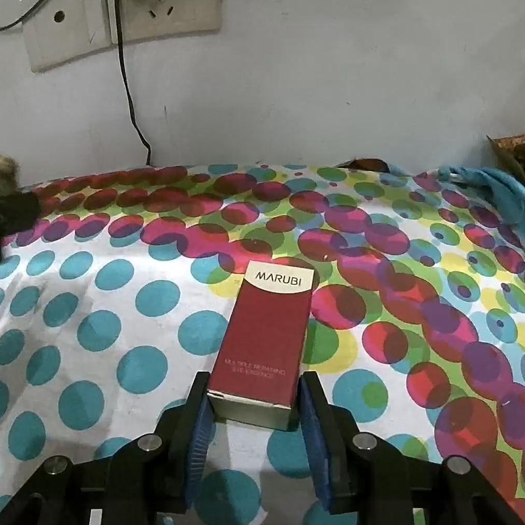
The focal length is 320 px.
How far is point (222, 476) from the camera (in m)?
0.108
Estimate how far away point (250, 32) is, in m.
0.172
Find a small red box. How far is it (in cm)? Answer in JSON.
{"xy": [252, 386], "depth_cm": 10.4}
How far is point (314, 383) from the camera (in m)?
0.107
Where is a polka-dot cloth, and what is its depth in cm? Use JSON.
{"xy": [437, 335], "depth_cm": 14.5}
